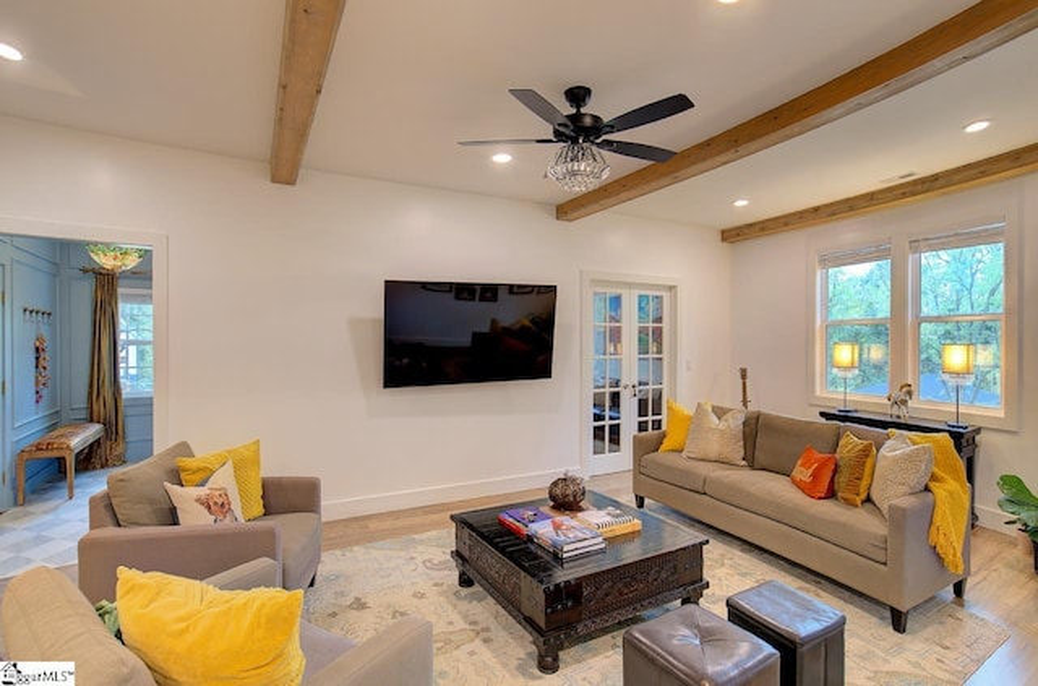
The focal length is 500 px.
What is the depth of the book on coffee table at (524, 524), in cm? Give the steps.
Edge pixels: (497, 518), (551, 518)
Real span: about 30.8 cm
Span in pixels = 551 - 497 = 54 px
Distance from the camera = focal length * real span / span in pixels = 500 * 30.8 / 54 = 285.2 cm
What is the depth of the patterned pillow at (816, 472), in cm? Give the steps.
Edge pixels: (812, 447), (813, 499)
Real span: about 32.4 cm
Span in pixels = sqrt((813 - 812)^2 + (499 - 447)^2) = 52 px
Distance from the camera = focal length * real span / span in pixels = 500 * 32.4 / 52 = 311.5 cm
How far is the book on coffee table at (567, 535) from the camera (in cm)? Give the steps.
Edge pixels: (533, 523), (595, 552)
Real span: about 34.4 cm
Span in pixels = sqrt((595 - 533)^2 + (552 - 523)^2) = 68 px
Distance from the camera = focal length * real span / span in pixels = 500 * 34.4 / 68 = 252.9 cm
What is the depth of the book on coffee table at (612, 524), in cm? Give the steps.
Edge pixels: (574, 515), (641, 527)
Real span: about 37.5 cm
Span in pixels = sqrt((641 - 574)^2 + (527 - 515)^2) = 68 px
Distance from the camera = focal length * real span / span in pixels = 500 * 37.5 / 68 = 275.7 cm
